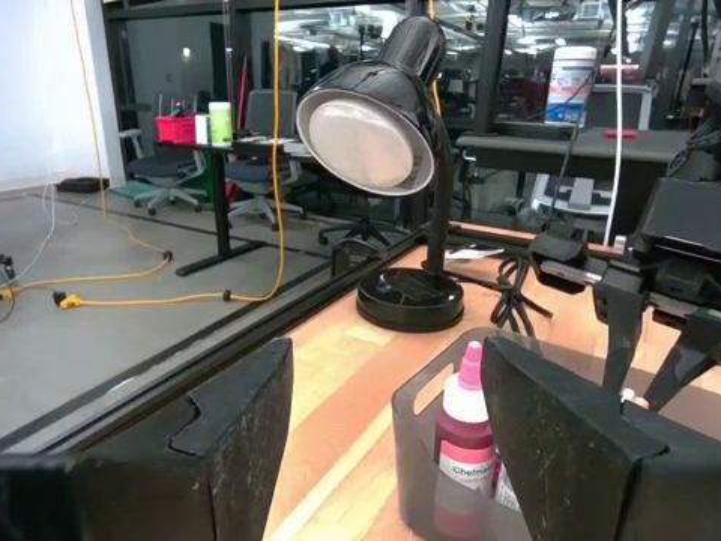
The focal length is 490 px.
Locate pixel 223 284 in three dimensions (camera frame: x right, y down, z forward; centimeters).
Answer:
(-77.6, 8.1, 272.7)

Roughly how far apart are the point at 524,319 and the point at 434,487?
0.960ft

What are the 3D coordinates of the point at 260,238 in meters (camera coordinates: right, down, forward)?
(-0.705, -0.227, 3.420)

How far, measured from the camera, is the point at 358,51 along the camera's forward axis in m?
3.773

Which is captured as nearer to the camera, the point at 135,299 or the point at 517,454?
the point at 517,454

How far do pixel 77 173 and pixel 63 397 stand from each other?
10.578ft

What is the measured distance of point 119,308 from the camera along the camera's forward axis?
2.433m

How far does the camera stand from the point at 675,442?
62mm

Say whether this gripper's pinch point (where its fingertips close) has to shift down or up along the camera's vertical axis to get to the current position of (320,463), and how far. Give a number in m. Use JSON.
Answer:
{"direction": "down", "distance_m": 0.119}

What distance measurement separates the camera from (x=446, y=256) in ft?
2.345

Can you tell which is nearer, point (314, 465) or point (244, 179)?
point (314, 465)

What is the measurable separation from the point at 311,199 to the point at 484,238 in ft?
9.499

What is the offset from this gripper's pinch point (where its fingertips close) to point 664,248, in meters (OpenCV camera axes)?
(0.175, -0.033, 0.184)

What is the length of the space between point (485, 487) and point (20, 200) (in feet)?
16.950

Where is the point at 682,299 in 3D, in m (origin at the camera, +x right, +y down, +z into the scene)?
(0.196, 0.018, 0.298)

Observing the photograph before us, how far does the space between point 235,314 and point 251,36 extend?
2314 mm

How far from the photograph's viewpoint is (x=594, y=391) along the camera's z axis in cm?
7.8

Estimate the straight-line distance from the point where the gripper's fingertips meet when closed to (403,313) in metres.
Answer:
0.424

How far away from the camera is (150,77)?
4155 mm

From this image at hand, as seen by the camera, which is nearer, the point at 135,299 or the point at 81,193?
the point at 135,299

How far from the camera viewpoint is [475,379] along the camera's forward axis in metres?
0.249

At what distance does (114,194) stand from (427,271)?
14.782 feet

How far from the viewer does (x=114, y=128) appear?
4306 mm

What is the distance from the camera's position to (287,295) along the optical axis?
2648 millimetres

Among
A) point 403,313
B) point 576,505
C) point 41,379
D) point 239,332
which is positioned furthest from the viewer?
point 41,379

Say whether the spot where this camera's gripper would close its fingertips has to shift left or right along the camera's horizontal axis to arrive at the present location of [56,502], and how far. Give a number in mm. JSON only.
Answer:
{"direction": "left", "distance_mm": 30}

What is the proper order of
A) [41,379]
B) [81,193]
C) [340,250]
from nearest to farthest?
[340,250], [41,379], [81,193]
